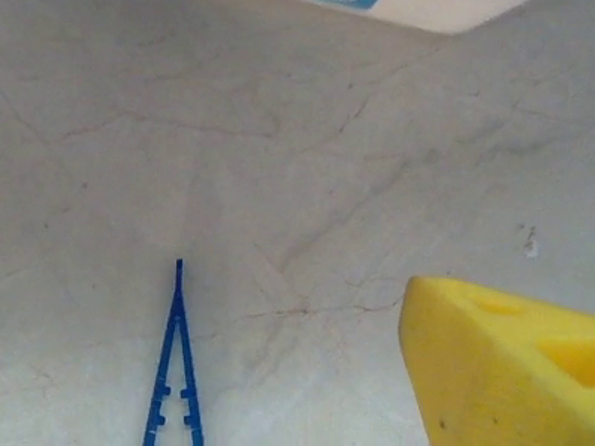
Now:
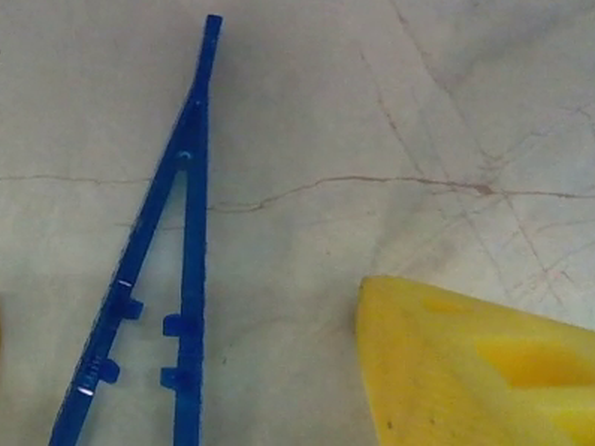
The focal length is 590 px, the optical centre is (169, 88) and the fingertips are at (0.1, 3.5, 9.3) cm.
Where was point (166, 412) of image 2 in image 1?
[188, 437]
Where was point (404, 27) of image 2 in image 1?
[257, 248]
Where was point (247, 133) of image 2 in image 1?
[200, 304]
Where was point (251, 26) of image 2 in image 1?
[195, 257]
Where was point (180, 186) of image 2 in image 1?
[177, 332]
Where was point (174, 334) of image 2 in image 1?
[185, 397]
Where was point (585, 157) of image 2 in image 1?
[342, 290]
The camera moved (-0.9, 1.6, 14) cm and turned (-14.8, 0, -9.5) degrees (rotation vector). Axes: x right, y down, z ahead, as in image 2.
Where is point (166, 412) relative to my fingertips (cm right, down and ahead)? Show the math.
Match in image 1: (188, 437)
Lens distortion: small
With the camera's turn undone = (188, 437) rotated by (14.8, 0, 9.5) degrees = (146, 254)
Shift in y = 254 - 412 = -158 px
Pixels from centre = 254 - 88 = 166 px
Depth = (focal length * move down - pixels from centre * move ahead) / shift = (590 * 1.6 - 166 * 14) / (-158) = (944 - 2324) / (-158) = -1380 / (-158) = 8.7 cm
Right of the camera = (x - centre x) * depth / focal length = (166 - 169) * 8.7 / 590 = 0.0 cm
Down from the camera = (y - centre y) * depth / focal length = (412 - 88) * 8.7 / 590 = 4.8 cm
Offset = (right, down, depth) - fingertips = (0.0, 4.8, 8.7) - (0.1, 3.5, 9.3) = (-0.1, 1.3, -0.6) cm
Between the fingers? yes
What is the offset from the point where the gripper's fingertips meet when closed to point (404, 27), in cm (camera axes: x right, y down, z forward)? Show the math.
Match in image 1: (257, 248)
Lens distortion: small
With the camera's turn undone = (257, 248) rotated by (14.8, 0, 9.5) degrees = (239, 104)
Shift in x = 239 - 404 = -165 px
Pixels from centre = 239 - 169 = 70 px
Depth = (focal length * move right - pixels from centre * move ahead) / shift = (590 * (-0.9) - 70 * 14) / (-165) = (-531 - 980) / (-165) = -1511 / (-165) = 9.2 cm
Right of the camera = (x - centre x) * depth / focal length = (404 - 169) * 9.2 / 590 = 3.7 cm
Down from the camera = (y - centre y) * depth / focal length = (27 - 88) * 9.2 / 590 = -1.0 cm
Offset = (right, down, depth) - fingertips = (3.7, -1.0, 9.2) - (0.1, 3.5, 9.3) = (3.6, -4.5, -0.1) cm
Between the fingers? no
